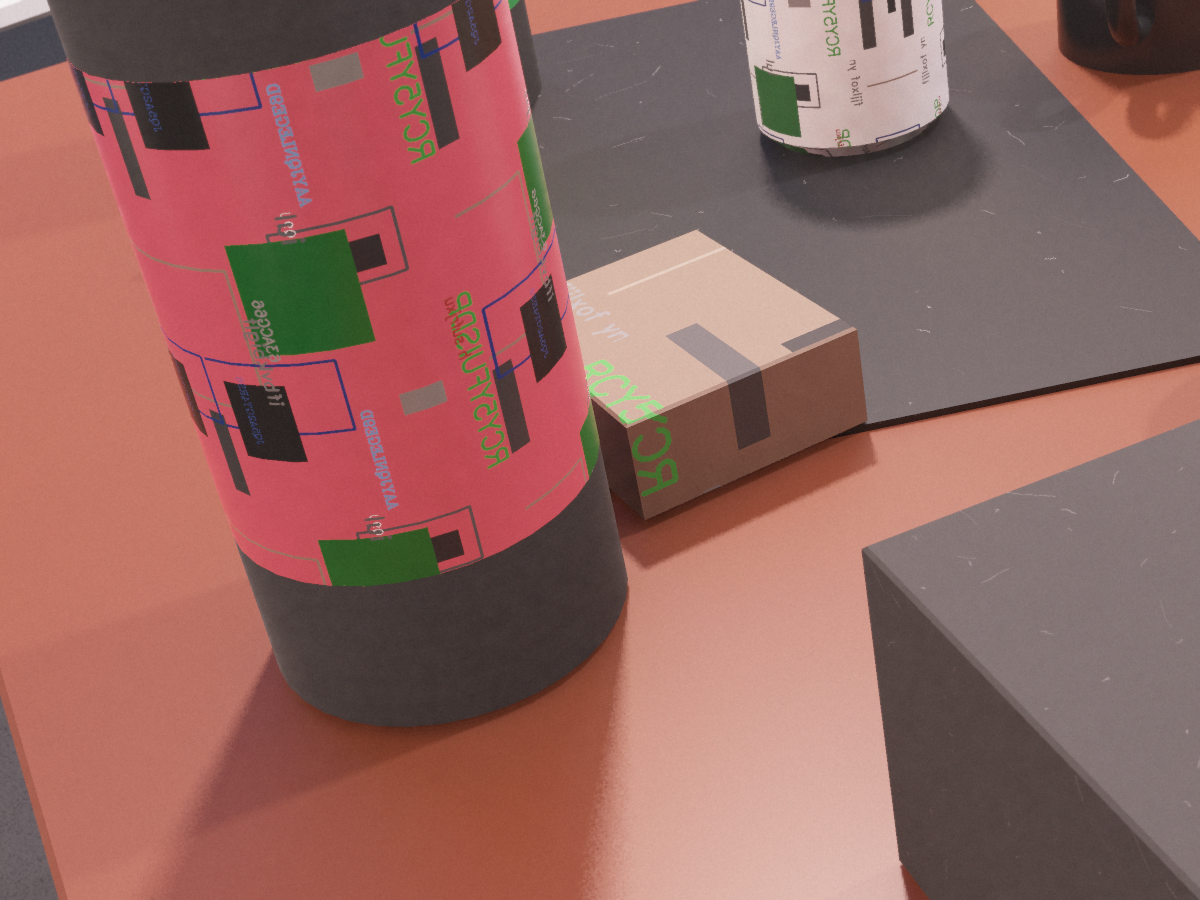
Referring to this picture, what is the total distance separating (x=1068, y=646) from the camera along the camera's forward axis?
276 millimetres

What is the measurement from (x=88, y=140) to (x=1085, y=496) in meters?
0.58

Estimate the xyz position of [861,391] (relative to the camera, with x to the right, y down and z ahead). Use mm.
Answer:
(69, -15, 471)

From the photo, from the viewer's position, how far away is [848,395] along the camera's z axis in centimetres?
47.0

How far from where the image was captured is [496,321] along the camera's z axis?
1.195ft

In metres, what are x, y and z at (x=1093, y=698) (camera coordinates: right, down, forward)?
(0.073, 0.037, 0.265)

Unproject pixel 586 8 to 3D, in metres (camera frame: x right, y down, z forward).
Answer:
(-0.006, -0.201, 0.815)

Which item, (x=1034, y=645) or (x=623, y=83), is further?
(x=623, y=83)

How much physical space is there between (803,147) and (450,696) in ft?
0.96

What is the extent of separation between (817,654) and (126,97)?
19.0cm

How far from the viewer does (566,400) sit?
1.280ft

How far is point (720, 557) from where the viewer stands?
17.39 inches

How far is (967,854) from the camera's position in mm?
309

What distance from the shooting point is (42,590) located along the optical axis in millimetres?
483

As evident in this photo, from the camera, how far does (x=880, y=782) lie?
36.6 cm

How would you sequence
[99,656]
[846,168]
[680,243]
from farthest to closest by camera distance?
[846,168] > [680,243] > [99,656]

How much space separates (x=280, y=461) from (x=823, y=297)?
221mm

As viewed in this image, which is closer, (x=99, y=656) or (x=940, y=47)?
(x=99, y=656)

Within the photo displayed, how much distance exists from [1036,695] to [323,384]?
157 mm

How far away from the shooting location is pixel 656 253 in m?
0.52

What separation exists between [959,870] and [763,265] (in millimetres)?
282

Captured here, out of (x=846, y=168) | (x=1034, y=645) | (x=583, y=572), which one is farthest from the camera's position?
(x=846, y=168)

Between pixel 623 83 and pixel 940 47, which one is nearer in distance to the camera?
pixel 940 47
